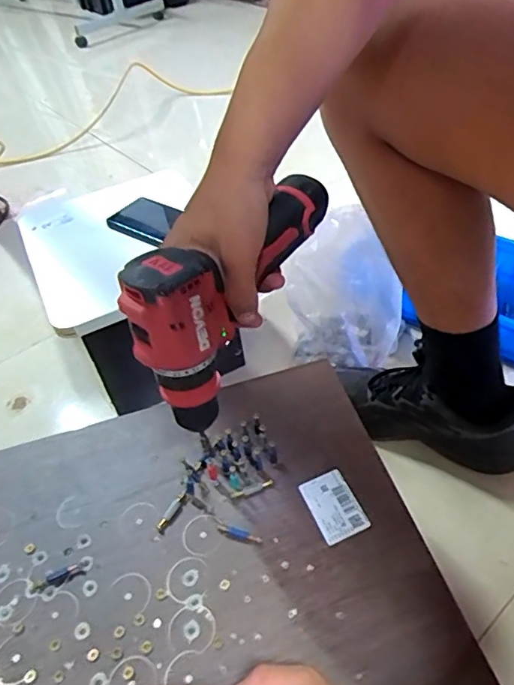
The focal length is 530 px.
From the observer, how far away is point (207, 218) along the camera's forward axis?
0.371 m

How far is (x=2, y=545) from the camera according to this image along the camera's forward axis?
476 millimetres

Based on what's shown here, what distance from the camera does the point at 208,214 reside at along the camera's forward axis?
37.1 cm

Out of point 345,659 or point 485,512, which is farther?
point 485,512

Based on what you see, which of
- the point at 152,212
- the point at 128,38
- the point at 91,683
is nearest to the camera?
the point at 91,683

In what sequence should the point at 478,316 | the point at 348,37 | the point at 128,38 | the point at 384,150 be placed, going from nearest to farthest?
the point at 348,37 < the point at 384,150 < the point at 478,316 < the point at 128,38

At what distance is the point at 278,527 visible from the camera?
18.08 inches

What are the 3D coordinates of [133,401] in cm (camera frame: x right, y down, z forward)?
(-18.6, 8.8, 81.5)

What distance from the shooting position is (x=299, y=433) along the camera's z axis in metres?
0.519

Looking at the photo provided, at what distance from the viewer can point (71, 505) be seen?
0.499m

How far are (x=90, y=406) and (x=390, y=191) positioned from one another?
1.957 ft

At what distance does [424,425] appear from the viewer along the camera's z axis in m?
0.692

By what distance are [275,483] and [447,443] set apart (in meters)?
0.326

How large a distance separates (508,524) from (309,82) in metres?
0.560

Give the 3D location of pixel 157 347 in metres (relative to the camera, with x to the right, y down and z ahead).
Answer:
(-0.067, 0.002, 0.361)

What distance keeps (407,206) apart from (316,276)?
0.936 feet

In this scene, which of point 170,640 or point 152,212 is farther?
point 152,212

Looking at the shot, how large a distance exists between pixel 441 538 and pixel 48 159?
4.555 ft

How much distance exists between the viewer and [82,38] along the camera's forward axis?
248.0 centimetres

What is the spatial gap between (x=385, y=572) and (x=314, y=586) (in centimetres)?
5.6

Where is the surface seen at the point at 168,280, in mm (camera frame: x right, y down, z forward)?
(-56, -40, 339)

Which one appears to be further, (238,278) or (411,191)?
(411,191)

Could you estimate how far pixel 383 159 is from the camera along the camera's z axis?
495mm
